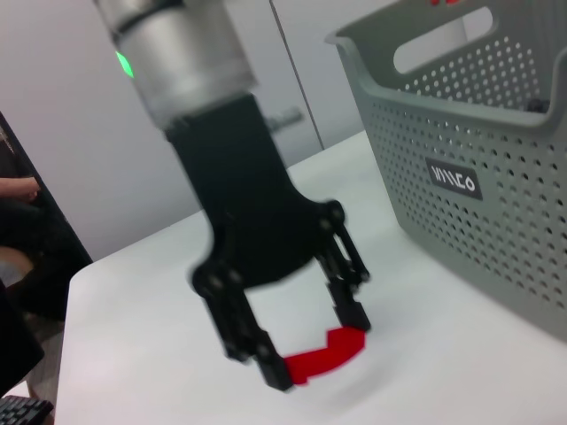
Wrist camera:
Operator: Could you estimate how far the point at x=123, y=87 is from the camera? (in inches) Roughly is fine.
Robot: 29
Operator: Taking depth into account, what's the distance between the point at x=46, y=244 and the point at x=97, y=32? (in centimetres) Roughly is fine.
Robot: 163
